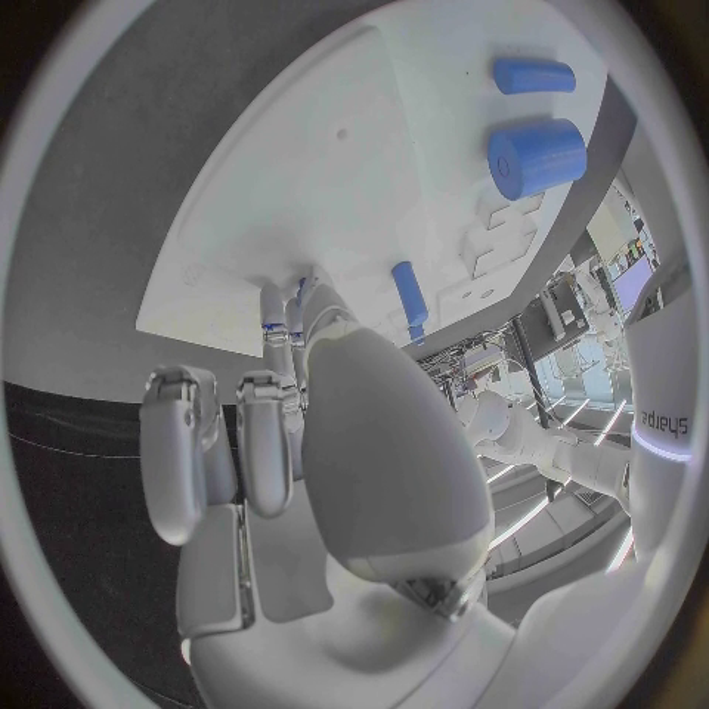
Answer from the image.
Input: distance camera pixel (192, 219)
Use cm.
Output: Estimated at 7.2 centimetres.
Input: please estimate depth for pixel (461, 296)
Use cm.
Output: It's roughly 24.5 centimetres from the lens.
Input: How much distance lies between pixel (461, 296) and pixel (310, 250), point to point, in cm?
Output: I'd say 22.1 centimetres.
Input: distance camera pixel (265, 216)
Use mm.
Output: The depth is 86 millimetres.
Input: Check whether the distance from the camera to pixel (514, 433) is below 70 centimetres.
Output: Yes.
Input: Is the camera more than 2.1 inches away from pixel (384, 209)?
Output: Yes.
